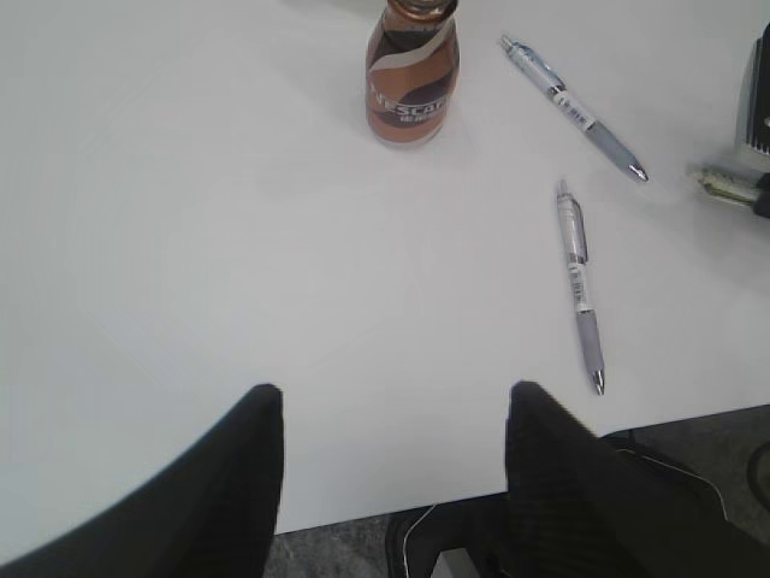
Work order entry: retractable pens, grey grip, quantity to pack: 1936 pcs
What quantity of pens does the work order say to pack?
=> 1936 pcs
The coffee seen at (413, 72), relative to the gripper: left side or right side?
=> right
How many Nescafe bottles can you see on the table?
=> There is one Nescafe bottle.
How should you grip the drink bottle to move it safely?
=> Hold it gently but firmly around its body and keep it upright while lifting.
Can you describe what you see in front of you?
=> I'm looking down at a white tabletop with a brown Nescafe bottle near the top and pens lying to the right of it. Some dark objects are partly visible at the right edge, and the dark fingers of my gripper reach in from the bottom. Beyond the table's near edge there are black items and cables over a grey floor.
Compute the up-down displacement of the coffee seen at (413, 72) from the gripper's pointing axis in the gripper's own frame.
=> 0.056 m up
